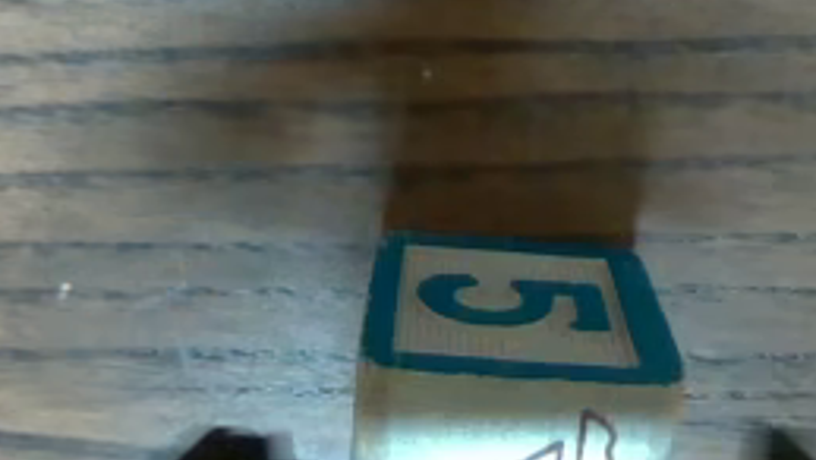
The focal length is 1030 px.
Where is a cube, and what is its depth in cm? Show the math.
Location: (521, 376)
Endpoints: (354, 434), (665, 454)
Apparent size = √((665 − 354)² + (454 − 434)²) = 312 px
Actual size ≈ 2.7 cm
Depth = focal length × actual size / apparent size = 1030 × 2.7 / 312 = 8.9 cm
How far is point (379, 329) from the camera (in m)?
0.10
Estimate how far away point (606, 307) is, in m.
0.10
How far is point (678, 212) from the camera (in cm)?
11.7
